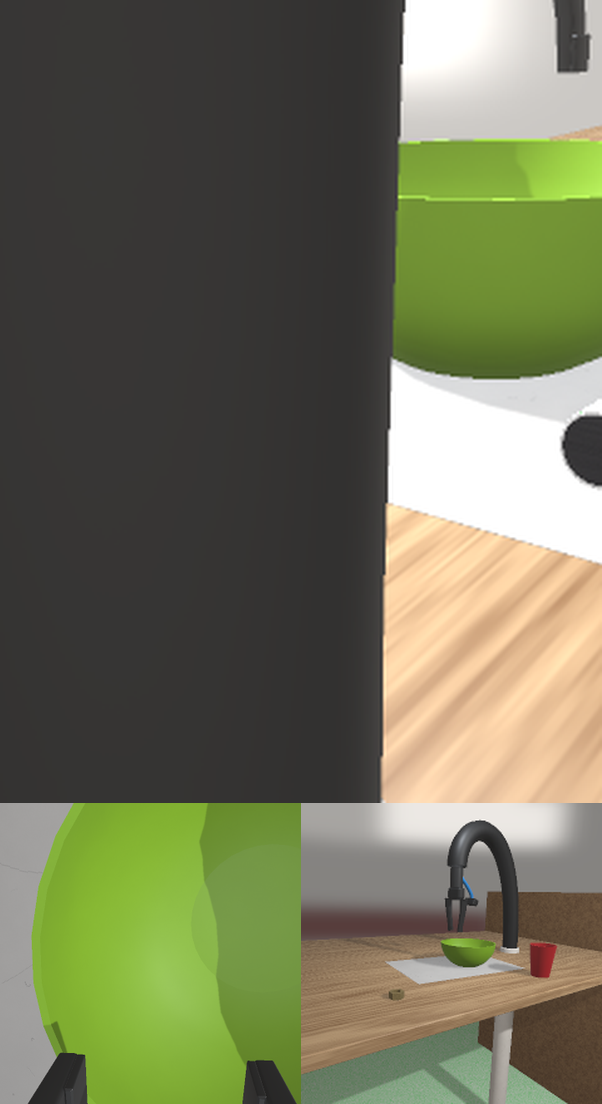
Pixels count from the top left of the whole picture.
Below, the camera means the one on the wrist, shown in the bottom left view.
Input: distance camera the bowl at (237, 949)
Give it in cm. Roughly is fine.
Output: 22cm.
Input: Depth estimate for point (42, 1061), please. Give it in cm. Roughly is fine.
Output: 25cm.
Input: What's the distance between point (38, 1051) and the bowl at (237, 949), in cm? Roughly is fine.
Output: 14cm.
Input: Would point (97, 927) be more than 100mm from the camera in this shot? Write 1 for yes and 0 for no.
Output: 1
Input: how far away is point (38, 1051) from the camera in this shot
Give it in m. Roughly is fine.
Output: 0.25m.
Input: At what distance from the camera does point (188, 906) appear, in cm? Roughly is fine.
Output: 21cm.
